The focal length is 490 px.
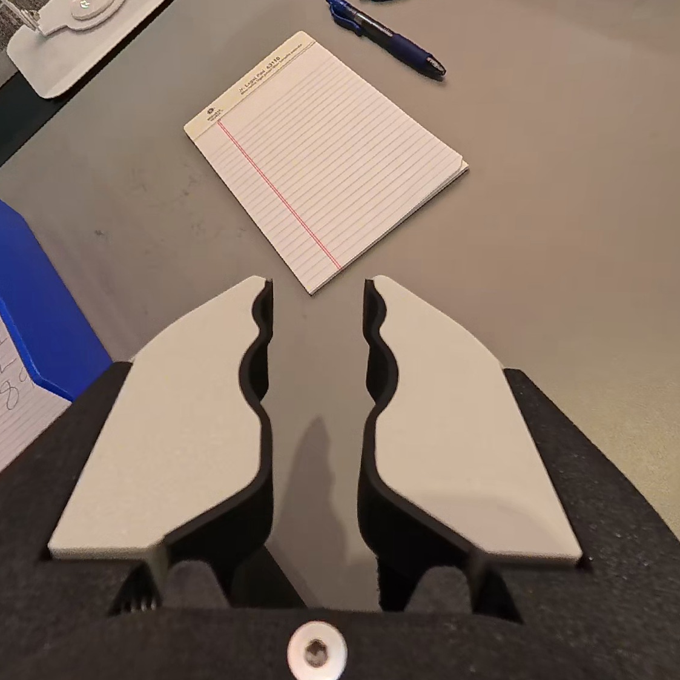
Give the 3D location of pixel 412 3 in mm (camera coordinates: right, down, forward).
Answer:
(54, -260, 361)

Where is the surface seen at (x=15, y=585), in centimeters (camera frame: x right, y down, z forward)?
(-3.9, 2.9, 5.9)

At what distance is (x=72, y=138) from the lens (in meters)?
0.438

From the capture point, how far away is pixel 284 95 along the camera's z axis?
369 millimetres

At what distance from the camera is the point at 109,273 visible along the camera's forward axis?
0.367 m

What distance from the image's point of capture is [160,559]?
63mm

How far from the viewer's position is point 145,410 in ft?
0.271

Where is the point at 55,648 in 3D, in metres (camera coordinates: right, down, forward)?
(-0.029, 0.031, 0.051)

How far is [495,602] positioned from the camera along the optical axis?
0.213 feet

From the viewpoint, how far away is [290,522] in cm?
26.8

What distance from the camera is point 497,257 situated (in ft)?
0.915

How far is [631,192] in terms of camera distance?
0.267 meters
